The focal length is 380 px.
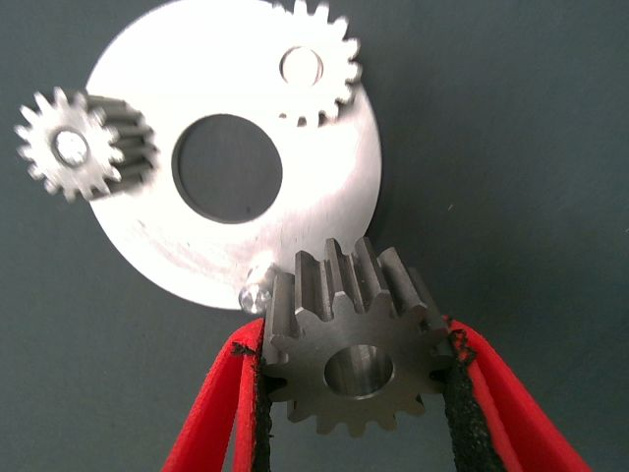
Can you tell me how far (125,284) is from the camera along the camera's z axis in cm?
19.4

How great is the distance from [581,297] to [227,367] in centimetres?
18.5

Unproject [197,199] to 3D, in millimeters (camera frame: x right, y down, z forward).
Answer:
(-59, -15, 180)

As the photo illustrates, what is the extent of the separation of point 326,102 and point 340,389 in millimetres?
112

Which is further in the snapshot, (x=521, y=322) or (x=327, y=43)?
(x=521, y=322)

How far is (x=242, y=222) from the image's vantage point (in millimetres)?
178

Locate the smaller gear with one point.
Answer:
(357, 352)

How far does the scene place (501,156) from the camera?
0.169 meters

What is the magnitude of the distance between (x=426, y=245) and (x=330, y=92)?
0.084 m

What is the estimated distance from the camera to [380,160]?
0.165 m

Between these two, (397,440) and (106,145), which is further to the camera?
(397,440)

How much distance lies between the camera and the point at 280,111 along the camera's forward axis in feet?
0.520

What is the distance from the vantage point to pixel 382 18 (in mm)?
154

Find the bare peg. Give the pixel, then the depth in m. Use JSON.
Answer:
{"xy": [255, 295], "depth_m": 0.163}

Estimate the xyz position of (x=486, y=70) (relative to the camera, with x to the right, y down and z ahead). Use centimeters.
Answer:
(7.0, -6.8, 15.8)

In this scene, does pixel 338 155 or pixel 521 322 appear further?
pixel 521 322

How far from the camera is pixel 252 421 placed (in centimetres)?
6.6

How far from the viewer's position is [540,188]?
172mm

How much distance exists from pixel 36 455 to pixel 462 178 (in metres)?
0.291
